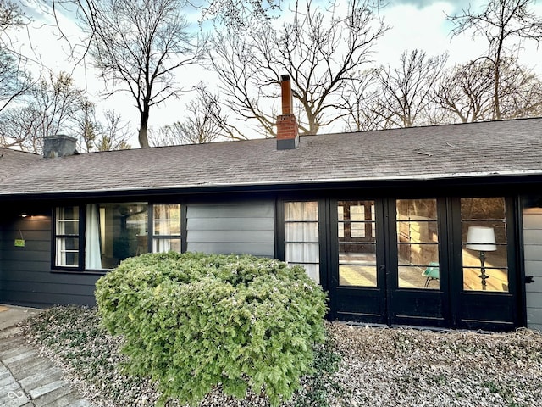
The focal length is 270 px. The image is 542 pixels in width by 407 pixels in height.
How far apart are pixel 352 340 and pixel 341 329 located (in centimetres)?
28

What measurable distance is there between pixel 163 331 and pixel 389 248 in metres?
3.05

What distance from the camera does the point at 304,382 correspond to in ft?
8.50

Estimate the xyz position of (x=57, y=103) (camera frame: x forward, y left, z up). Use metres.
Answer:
(10.85, 8.74, 4.07)

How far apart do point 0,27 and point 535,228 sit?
6.18 meters

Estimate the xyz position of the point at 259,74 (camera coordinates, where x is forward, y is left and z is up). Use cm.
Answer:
(1103, 47, 536)

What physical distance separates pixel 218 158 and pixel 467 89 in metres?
9.94

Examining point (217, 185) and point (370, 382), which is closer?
point (370, 382)

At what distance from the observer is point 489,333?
3469 mm

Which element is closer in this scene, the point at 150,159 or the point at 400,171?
the point at 400,171

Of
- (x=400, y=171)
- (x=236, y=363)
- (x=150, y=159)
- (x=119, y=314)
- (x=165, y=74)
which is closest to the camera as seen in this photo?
(x=236, y=363)

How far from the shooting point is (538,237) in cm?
343

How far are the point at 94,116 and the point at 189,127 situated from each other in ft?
15.1

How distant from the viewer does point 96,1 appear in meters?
2.17

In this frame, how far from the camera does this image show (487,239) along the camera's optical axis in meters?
3.56

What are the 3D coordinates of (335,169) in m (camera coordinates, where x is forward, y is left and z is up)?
(3.90, -0.95, 0.50)

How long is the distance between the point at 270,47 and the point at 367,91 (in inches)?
168

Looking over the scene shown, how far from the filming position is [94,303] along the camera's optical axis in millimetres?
4695

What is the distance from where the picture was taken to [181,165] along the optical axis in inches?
198

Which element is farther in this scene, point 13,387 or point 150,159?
point 150,159

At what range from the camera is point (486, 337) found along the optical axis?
3.35 metres

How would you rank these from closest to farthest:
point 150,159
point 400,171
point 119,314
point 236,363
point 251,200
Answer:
point 236,363
point 119,314
point 400,171
point 251,200
point 150,159

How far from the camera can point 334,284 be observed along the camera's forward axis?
3920mm
